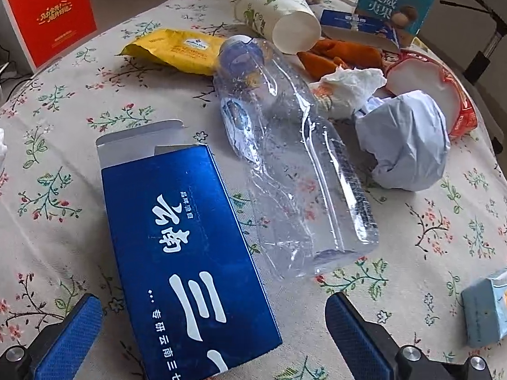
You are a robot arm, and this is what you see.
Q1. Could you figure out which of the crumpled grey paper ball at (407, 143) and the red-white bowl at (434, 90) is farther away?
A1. The red-white bowl

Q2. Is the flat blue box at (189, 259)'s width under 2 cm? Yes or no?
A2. No

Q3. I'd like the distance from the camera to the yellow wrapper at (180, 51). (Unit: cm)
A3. 21.1 cm

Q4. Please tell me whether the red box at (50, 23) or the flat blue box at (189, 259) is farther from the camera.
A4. The red box

